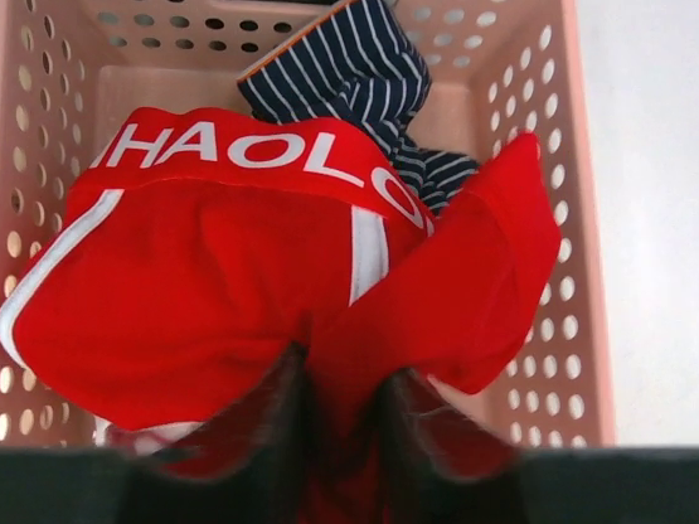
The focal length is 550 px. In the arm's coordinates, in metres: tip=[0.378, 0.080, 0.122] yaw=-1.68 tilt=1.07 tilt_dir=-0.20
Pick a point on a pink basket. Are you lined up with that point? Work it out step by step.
Pink basket: pixel (110, 48)
Going straight down, the gripper lands at: (340, 350)
Gap right in the image ≈ -0.094 m
Gap up in the image ≈ 0.141 m
Image right, in the arm's axes = (cos(yaw), sin(yaw)) = (cos(-1.68), sin(-1.68)) = (-0.109, -0.994)
Image up, in the arm's axes = (-sin(yaw), cos(yaw)) = (0.994, -0.109)
Move = gap right · image right + gap up · image up = -0.094 · (-0.109, -0.994) + 0.141 · (0.994, -0.109) = (0.150, 0.078) m
New position = tip + move = (0.378, 0.080) + (0.150, 0.078) = (0.528, 0.158) m
Distance to move = √(0.150² + 0.078²) = 0.169 m
Lined up (within 0.02 m)? 0.169 ≥ 0.02, so no
